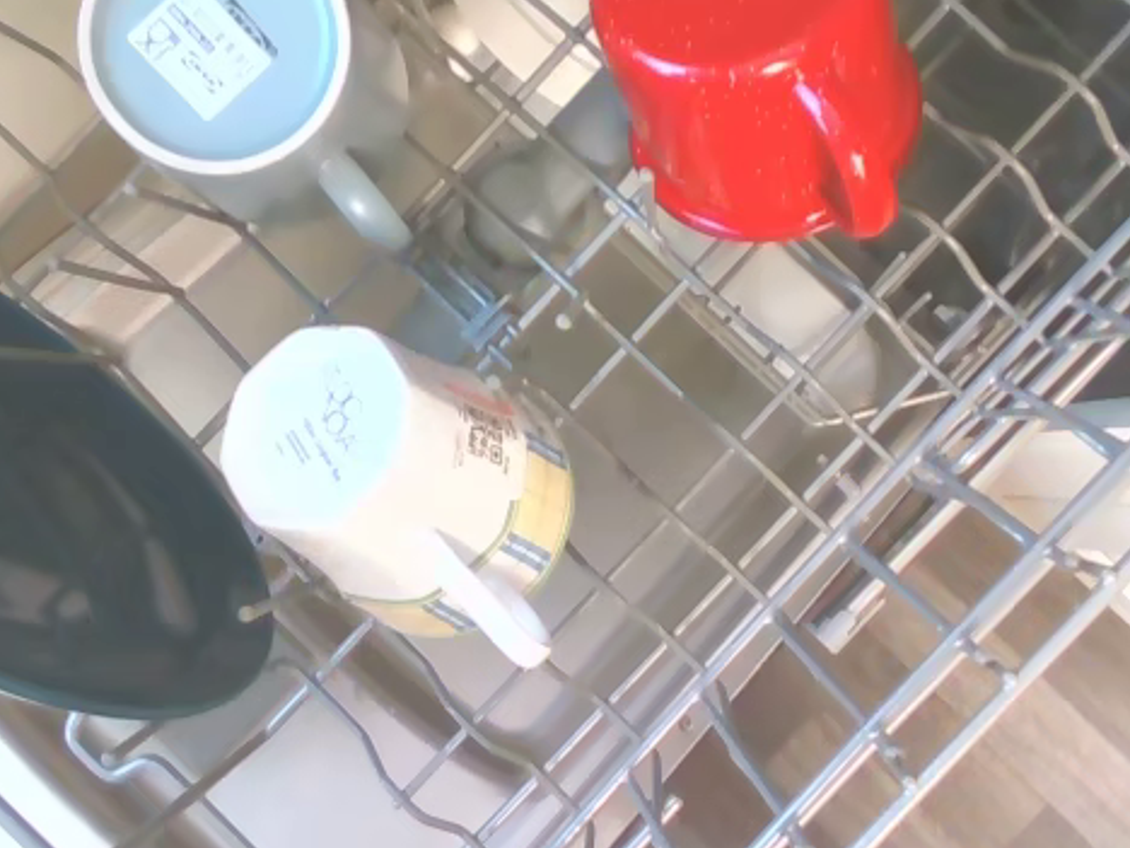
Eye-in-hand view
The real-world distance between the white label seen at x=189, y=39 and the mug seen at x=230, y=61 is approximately 1.3 cm.
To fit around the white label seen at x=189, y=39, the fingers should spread 3.2 cm.
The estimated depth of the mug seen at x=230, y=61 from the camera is 40.3 cm.
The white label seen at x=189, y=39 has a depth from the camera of 40.3 cm.
